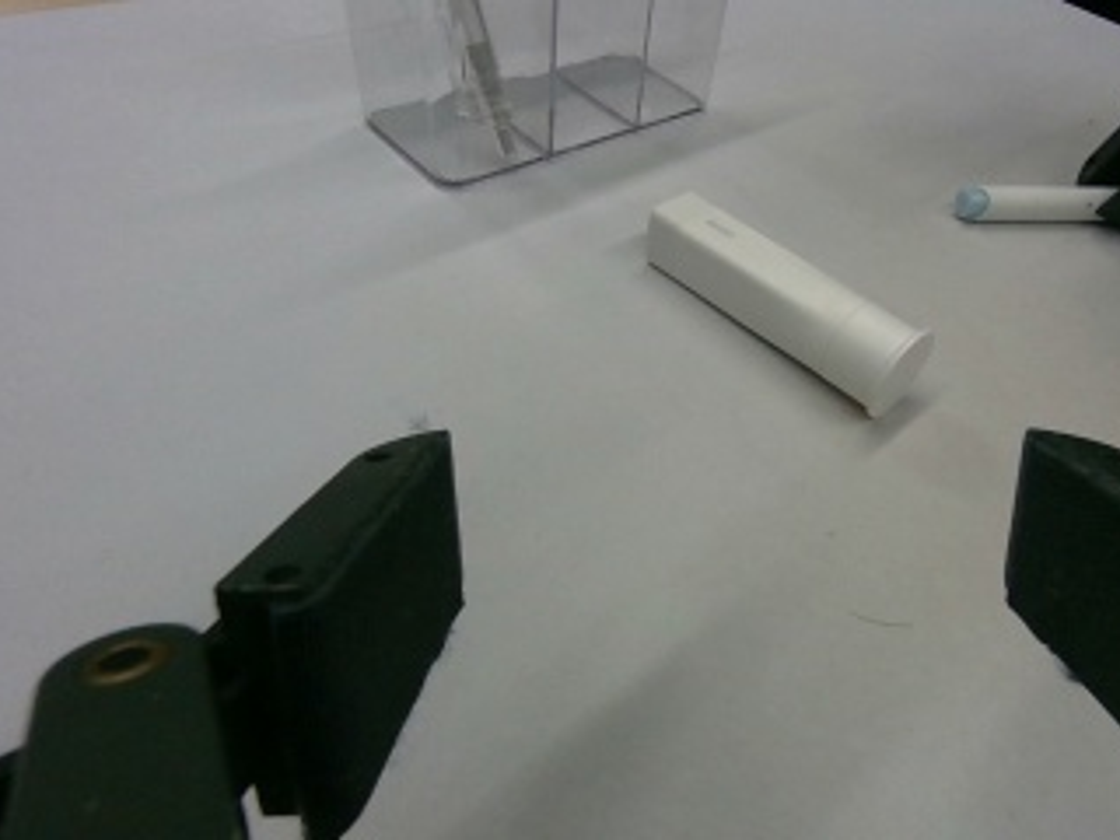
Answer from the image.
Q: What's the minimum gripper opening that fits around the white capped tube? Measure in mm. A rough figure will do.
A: 24
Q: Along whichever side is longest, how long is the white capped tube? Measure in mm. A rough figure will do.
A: 90
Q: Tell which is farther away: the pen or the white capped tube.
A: pen
